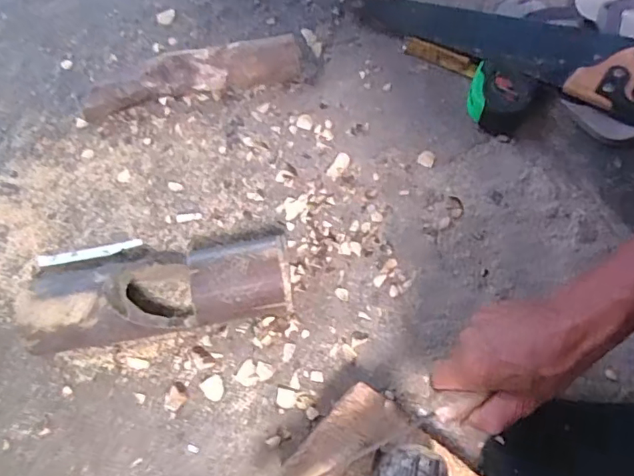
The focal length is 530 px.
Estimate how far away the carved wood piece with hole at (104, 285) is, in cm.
57.0
